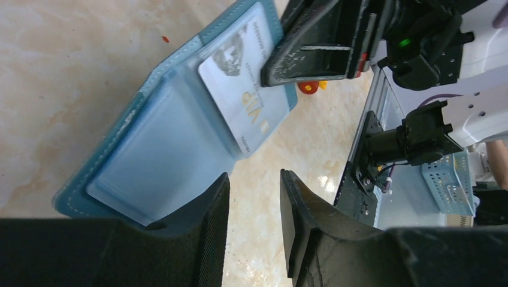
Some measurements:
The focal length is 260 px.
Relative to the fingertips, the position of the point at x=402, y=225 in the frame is lower.
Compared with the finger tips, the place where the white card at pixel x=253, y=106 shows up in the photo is higher.
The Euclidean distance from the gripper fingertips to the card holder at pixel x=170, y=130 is 5.5cm.
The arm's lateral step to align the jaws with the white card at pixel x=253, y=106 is 0.4cm left.
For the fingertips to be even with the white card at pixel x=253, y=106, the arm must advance 5.3cm.
